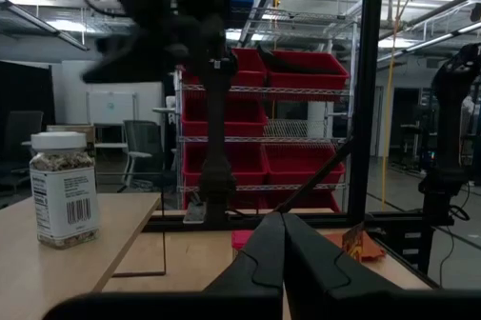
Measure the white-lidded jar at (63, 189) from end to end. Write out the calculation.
Real size ≈ 10.9 cm
Opposite edges: (59, 132), (69, 247)
Apparent size = √((69 − 59)² + (247 − 132)²) = 115 px
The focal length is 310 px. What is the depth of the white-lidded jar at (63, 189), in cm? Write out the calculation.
Depth = focal length × real size ÷ apparent size = 310 × 10.9 ÷ 115 = 29.4 cm
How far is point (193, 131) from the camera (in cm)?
202.6
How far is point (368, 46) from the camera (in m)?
0.727
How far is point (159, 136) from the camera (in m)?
3.362
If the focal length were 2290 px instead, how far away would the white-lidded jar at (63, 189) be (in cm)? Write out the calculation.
Depth = focal length × real size ÷ apparent size = 2290 × 10.9 ÷ 115 = 217.1 cm
